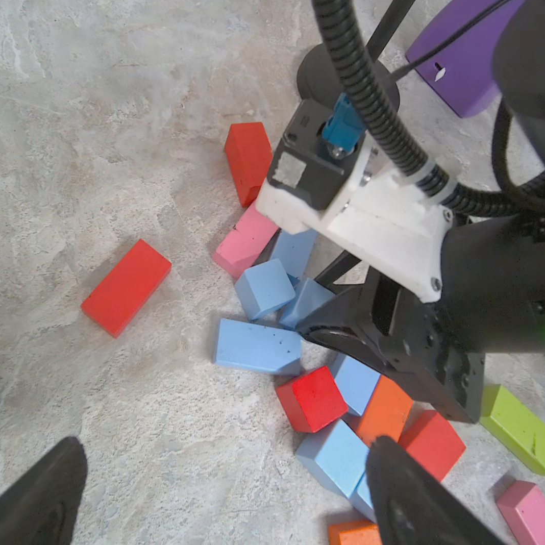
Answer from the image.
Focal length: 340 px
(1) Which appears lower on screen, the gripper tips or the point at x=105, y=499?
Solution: The point at x=105, y=499 is lower in the frame.
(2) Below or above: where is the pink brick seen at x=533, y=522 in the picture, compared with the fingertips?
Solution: The pink brick seen at x=533, y=522 appears below the fingertips in the picture.
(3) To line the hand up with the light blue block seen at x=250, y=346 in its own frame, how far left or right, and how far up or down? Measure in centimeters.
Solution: To center the light blue block seen at x=250, y=346 on the tool axis, the gripper moves 1.5 centimeters right and 6.8 centimeters down.
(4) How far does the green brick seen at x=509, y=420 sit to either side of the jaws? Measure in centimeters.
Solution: About 20.8 centimeters right, I think.
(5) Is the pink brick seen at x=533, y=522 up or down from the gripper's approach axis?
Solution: To aim directly at the pink brick seen at x=533, y=522, the end effector must shift, in its own frame, down.
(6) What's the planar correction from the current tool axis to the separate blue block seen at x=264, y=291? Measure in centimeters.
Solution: The in-plane displacement from the gripper axis to the separate blue block seen at x=264, y=291 amounts to 2.4 centimeters right and 3.8 centimeters down.
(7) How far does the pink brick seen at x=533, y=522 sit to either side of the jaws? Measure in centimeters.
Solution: About 20.6 centimeters right, I think.
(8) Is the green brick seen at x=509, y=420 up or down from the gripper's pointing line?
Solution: For pointing at the green brick seen at x=509, y=420, the required vertical shift in the gripper frame is down.
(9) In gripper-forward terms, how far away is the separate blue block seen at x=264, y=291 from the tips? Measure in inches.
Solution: About 5.2 inches along the axis.
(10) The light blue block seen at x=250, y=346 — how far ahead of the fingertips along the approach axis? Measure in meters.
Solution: The light blue block seen at x=250, y=346 is 0.116 meters ahead.
